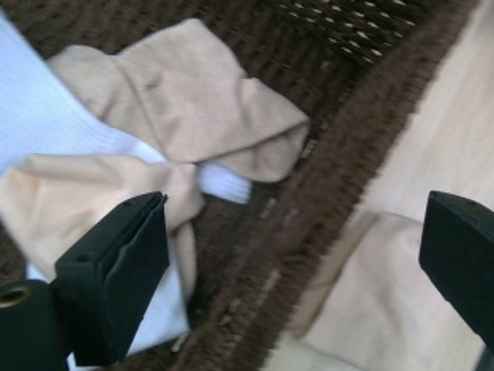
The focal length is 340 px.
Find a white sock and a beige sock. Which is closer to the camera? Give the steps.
White sock: at (13, 119), depth ~ 17.7 cm
Beige sock: at (187, 101), depth ~ 20.7 cm
Compare the depths: 17.7 < 20.7
Answer: white sock
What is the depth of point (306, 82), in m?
0.240
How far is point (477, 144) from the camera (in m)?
0.267
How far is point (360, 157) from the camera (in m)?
0.130
